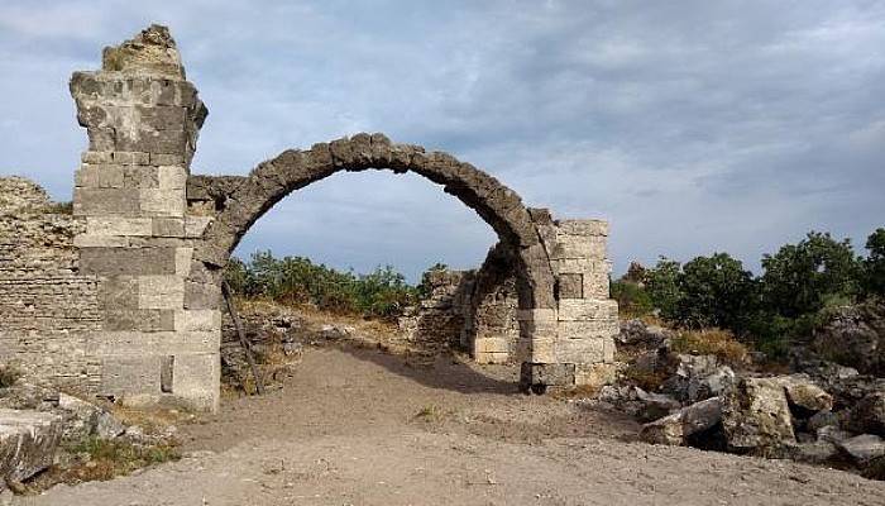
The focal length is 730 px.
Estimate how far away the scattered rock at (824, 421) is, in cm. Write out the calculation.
Edges: (806, 425), (838, 416)
Actual size ≈ 33.8 cm
Size in the image = sqrt((838 - 806)^2 + (425 - 416)^2) = 33 px
Depth = focal length * actual size / size in the image = 730 * 33.8 / 33 = 747.7 cm
